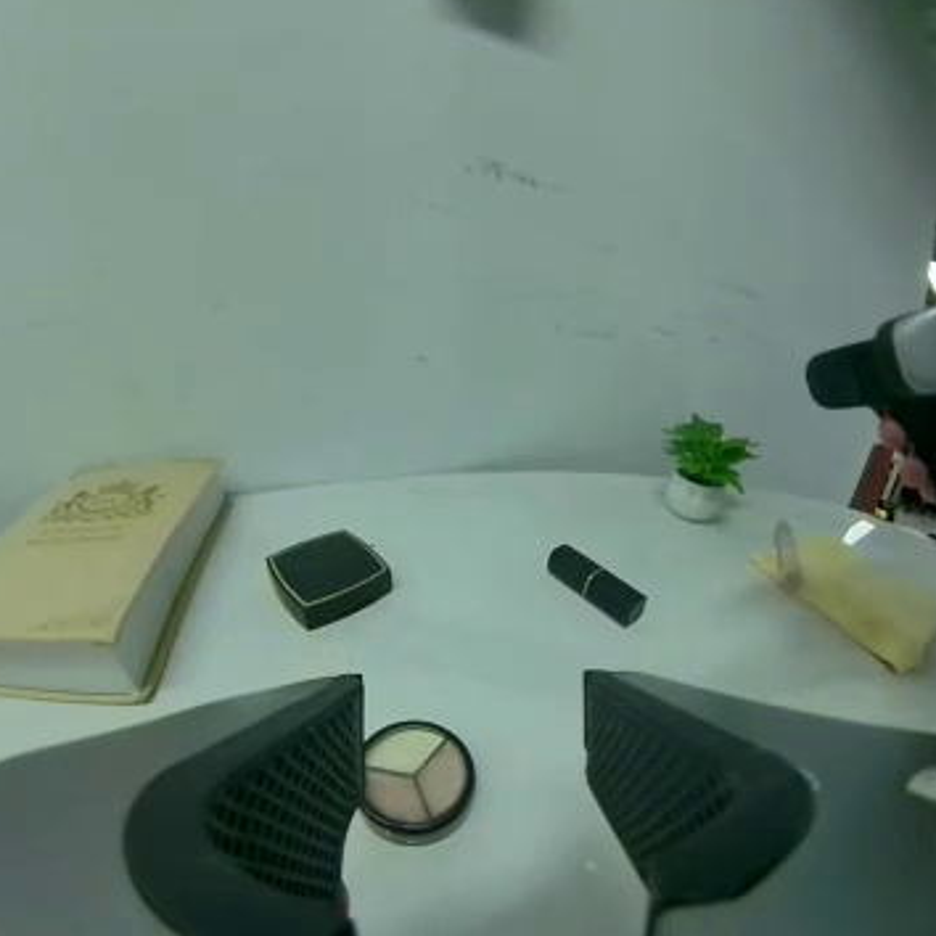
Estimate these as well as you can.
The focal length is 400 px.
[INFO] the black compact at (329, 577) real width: 68 mm.
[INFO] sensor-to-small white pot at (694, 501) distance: 370 mm.
